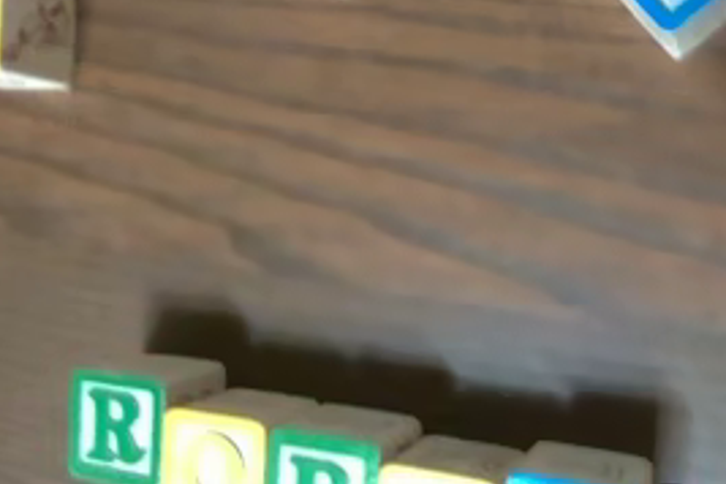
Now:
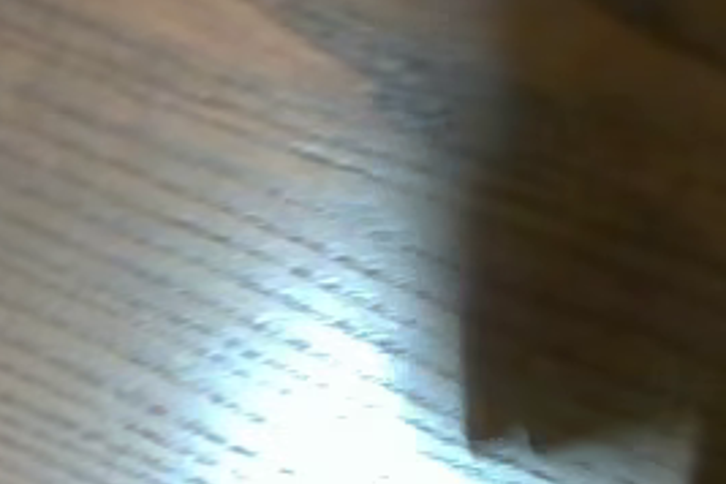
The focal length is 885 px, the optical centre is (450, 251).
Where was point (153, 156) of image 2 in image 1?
out of view
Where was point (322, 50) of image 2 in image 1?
out of view
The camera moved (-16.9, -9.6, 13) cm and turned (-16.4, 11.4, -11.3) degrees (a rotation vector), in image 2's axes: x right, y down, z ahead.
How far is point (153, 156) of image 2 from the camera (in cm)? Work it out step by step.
Match in image 1: out of view, so can't triangulate
Depth ≈ 10.5 cm
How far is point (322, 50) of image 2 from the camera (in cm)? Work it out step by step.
Match in image 1: out of view, so can't triangulate
Depth ≈ 9.9 cm
